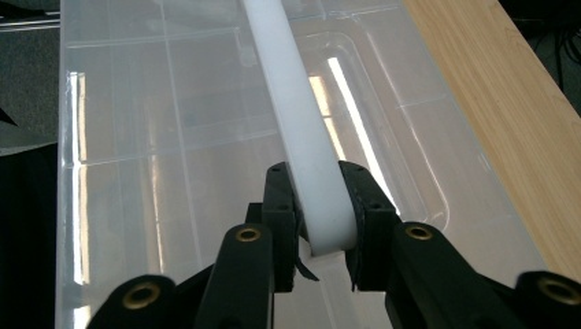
Is the point at (344, 270) farther from the camera than the handle at (302, 137), or is it the other way around?
=> point at (344, 270)
Find the distance between the point at (425, 36) and the camera. Report lengths in inches. Roughly is fine. Just the number.
=> 16
Which of these is closer to the viewer: the point at (14, 140) or the point at (84, 100)?
=> point at (84, 100)
I'd like the distance from the camera to the point at (159, 185). Report lengths in inches. Roughly is fine. Just the number.
=> 12
What's the straight distance from the point at (258, 188) over to the handle at (302, 137)? Report lengths in inches. Roughly is fine. Just the number.
=> 9
